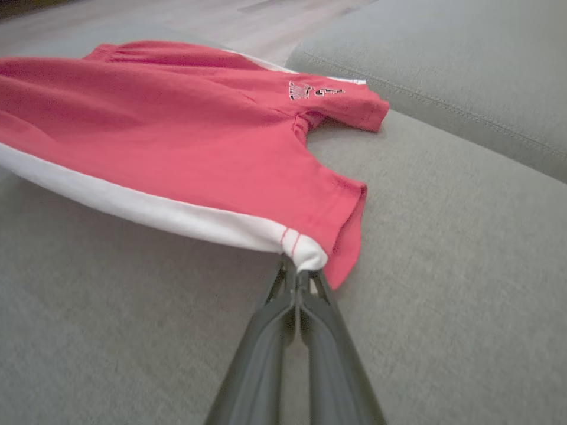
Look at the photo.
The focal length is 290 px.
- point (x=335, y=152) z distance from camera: 25.2 cm
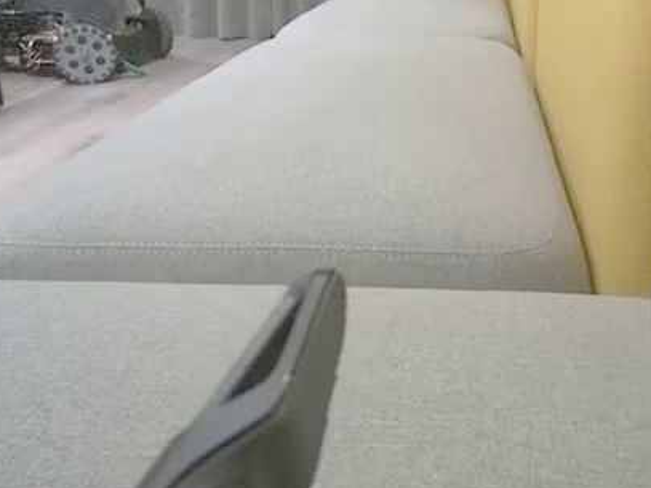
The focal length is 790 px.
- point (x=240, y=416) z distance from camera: 8.8 cm
